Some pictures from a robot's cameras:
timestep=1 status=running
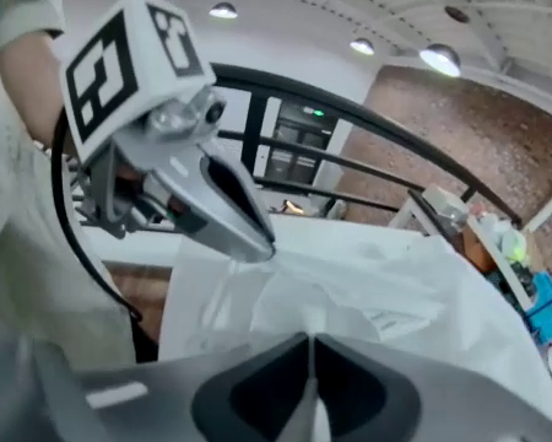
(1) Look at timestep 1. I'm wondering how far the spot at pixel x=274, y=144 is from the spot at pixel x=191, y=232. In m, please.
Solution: 0.69 m
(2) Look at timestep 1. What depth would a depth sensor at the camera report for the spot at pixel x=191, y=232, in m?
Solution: 0.12 m
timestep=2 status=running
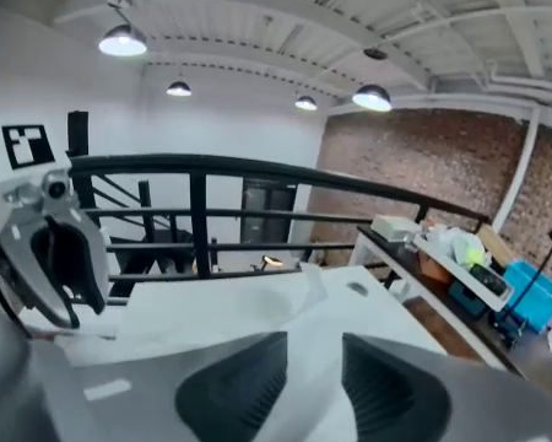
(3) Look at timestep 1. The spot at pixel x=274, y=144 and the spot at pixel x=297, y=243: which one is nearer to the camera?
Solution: the spot at pixel x=297, y=243
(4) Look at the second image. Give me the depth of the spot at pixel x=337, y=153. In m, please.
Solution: 5.24 m
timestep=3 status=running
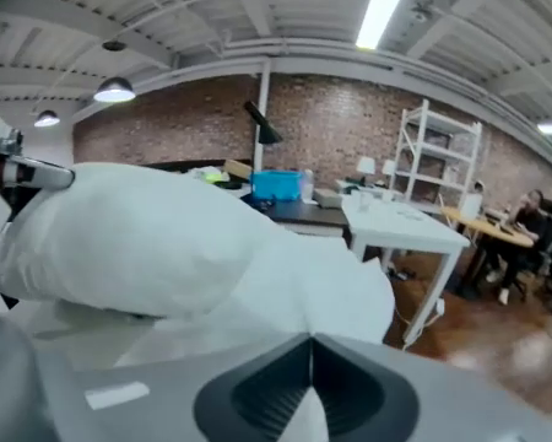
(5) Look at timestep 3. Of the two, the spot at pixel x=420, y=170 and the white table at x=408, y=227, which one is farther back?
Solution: the spot at pixel x=420, y=170
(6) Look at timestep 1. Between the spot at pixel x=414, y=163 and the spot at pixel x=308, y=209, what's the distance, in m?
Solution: 3.38 m
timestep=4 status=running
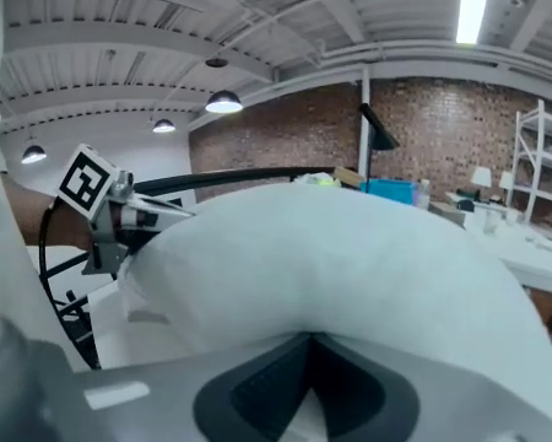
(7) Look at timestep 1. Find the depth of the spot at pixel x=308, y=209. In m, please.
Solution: 5.83 m
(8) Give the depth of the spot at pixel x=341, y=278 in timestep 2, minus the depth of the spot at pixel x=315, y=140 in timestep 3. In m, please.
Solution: -2.24 m
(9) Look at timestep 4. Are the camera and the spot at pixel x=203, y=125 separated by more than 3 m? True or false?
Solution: true
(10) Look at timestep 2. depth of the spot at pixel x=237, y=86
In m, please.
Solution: 4.73 m
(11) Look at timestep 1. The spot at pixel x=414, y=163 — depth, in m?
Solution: 3.00 m
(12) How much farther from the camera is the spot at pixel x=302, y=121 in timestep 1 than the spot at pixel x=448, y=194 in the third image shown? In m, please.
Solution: 3.21 m
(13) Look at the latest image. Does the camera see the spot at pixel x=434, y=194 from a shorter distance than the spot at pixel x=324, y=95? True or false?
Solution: true
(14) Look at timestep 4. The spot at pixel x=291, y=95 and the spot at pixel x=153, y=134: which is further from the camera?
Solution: the spot at pixel x=153, y=134
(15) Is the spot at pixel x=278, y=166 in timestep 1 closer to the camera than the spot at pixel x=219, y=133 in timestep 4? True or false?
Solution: false
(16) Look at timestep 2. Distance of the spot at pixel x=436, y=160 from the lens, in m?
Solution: 2.22 m
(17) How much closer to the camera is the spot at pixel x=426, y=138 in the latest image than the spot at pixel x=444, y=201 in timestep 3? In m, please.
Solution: 0.47 m
